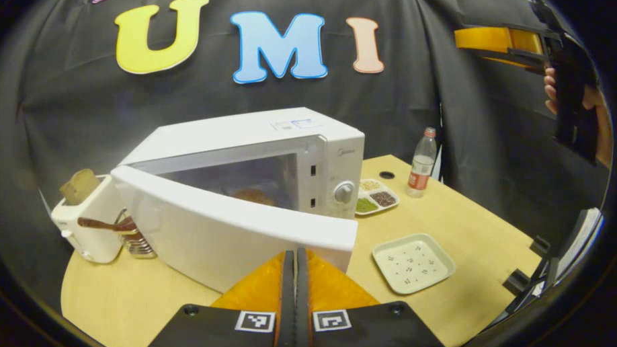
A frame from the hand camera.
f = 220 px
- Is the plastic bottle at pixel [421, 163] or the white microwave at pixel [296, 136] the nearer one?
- the white microwave
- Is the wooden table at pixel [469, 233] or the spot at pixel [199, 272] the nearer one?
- the spot at pixel [199, 272]
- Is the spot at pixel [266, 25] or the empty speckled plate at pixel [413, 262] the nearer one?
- the empty speckled plate at pixel [413, 262]
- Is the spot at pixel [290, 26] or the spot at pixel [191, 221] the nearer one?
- the spot at pixel [191, 221]
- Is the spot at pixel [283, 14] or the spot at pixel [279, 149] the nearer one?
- the spot at pixel [279, 149]
